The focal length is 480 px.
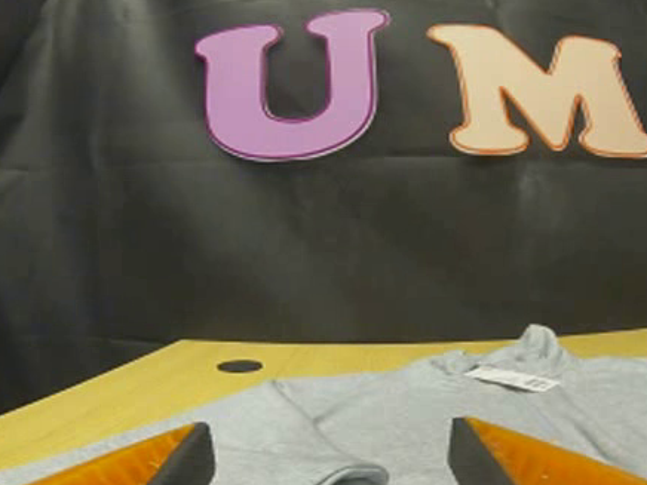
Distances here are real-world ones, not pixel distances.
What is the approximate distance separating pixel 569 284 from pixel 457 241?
177 millimetres

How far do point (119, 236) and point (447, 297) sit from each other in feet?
1.637

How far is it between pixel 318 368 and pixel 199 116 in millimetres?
452

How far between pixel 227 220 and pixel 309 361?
25.9cm

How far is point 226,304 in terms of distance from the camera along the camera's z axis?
0.674m

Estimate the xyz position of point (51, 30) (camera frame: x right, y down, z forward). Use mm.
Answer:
(-508, -449, 694)

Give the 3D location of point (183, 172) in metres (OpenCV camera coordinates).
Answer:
(-0.210, -0.119, 0.682)

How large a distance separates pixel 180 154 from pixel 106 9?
0.374 metres

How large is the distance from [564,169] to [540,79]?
0.163 m

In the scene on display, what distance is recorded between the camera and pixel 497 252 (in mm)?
635

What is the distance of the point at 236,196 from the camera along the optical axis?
2.236ft

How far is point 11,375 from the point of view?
629 mm

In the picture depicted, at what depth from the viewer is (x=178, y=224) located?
0.678 meters

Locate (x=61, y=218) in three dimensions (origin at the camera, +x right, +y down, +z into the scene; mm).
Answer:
(-414, -44, 669)

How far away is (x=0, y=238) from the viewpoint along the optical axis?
0.654 meters

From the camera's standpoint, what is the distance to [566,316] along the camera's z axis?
60.3 cm

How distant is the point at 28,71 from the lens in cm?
68.7

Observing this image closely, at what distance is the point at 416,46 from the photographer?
0.662 meters
